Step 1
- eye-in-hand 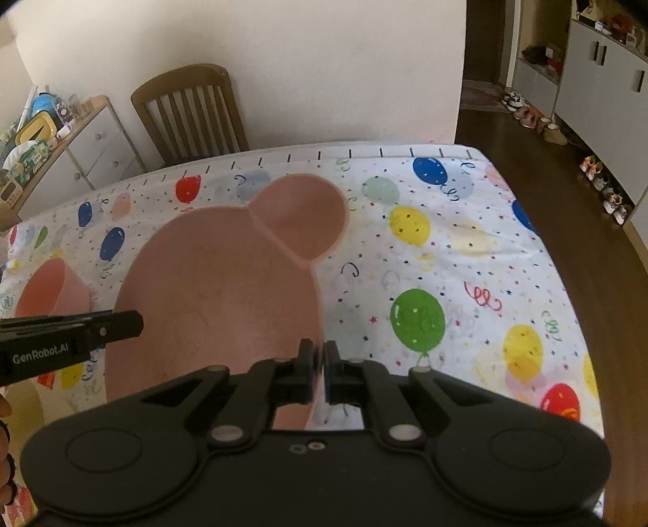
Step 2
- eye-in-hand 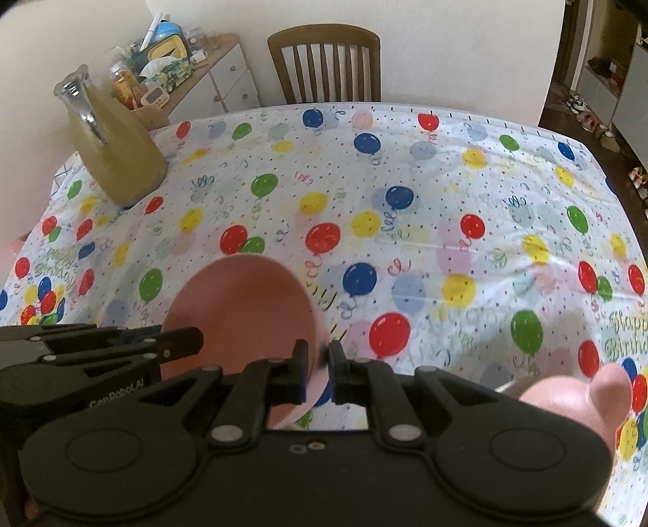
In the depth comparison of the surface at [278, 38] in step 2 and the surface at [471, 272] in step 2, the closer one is the surface at [471, 272] in step 2.
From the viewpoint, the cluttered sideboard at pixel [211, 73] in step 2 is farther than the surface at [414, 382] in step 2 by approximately 28 inches.
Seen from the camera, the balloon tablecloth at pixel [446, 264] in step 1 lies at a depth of 10 inches.
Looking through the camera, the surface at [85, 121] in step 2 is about 12 inches away.
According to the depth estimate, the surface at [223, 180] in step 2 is 19 inches from the camera.
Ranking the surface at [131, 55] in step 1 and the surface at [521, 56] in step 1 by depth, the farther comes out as the surface at [521, 56] in step 1.
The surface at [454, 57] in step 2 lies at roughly 33 inches from the camera.
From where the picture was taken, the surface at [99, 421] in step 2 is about 2 inches away.
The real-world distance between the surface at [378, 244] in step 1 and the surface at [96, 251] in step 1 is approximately 14 inches.
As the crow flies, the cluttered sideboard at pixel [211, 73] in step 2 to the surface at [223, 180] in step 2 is 25 inches.
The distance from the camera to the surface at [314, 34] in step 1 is 28 inches.
